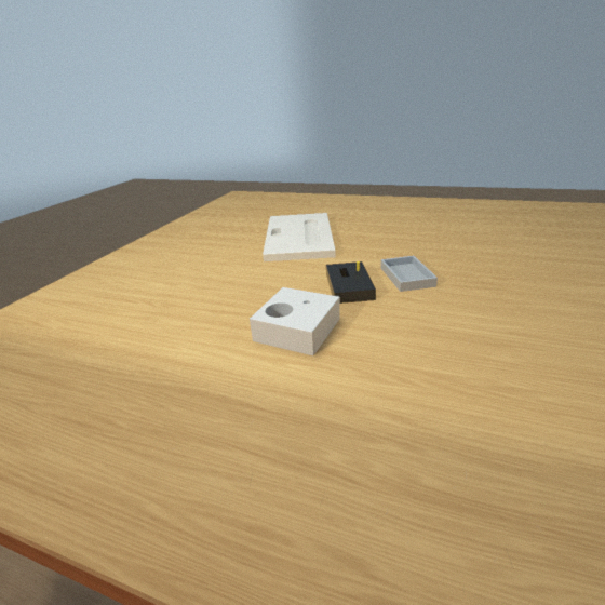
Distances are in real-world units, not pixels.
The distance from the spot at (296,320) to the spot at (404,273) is 223 millimeters.
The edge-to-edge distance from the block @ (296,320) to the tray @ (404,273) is 107 millimeters.
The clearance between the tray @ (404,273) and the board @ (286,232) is 84 millimeters.
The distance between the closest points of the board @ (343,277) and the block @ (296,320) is 32 millimeters.
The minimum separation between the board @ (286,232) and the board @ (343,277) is 62 millimeters.
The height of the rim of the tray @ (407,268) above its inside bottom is 11 millimeters.
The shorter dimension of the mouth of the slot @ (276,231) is 18 millimeters.
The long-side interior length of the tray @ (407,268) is 74 millimeters.
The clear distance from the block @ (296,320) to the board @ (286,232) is 158 millimeters.
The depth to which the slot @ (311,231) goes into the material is 7 millimeters.
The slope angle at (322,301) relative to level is 0 deg.
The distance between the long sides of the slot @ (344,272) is 11 millimeters.
